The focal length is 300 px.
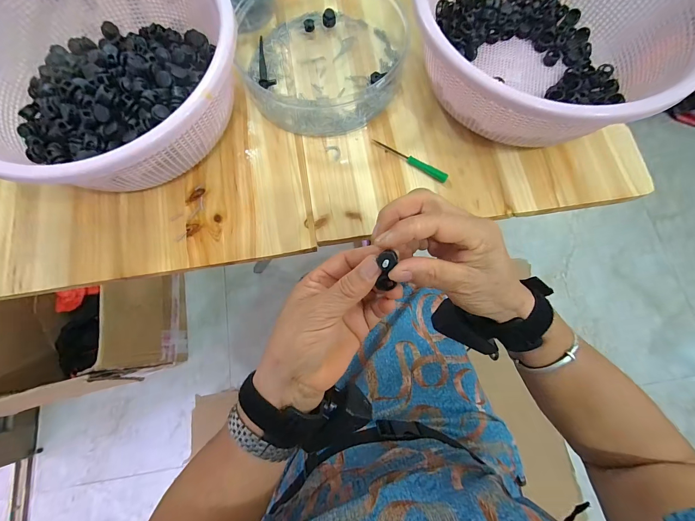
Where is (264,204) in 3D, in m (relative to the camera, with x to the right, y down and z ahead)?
(-0.093, -0.064, 0.343)

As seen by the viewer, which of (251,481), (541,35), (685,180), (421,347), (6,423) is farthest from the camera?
(685,180)

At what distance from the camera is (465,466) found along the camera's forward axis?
12.63 inches

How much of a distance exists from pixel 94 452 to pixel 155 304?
565 millimetres

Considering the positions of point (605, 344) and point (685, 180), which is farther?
point (685, 180)

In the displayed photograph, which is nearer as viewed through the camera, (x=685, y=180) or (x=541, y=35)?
(x=541, y=35)

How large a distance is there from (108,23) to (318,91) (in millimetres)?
266

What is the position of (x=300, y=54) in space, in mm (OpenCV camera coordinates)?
(-60, -267, 393)

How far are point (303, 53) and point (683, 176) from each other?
170.5 centimetres

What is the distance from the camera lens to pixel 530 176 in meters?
0.345

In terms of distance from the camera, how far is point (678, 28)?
0.296 metres

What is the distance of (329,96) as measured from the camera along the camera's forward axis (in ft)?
1.217

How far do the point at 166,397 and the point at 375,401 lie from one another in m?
0.930

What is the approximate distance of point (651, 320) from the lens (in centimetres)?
107.0

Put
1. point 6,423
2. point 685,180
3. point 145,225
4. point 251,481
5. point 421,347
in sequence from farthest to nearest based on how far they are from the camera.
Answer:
point 685,180
point 6,423
point 421,347
point 145,225
point 251,481

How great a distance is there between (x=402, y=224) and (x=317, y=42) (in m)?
0.333

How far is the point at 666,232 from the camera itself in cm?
112.9

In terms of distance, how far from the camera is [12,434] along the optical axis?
3.077 feet

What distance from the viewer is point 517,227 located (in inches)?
48.39

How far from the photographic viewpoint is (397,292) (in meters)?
0.228

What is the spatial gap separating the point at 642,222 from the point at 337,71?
4.520ft

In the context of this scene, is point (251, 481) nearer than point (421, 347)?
Yes

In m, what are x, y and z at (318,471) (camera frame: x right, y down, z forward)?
(-0.033, 0.236, 0.339)
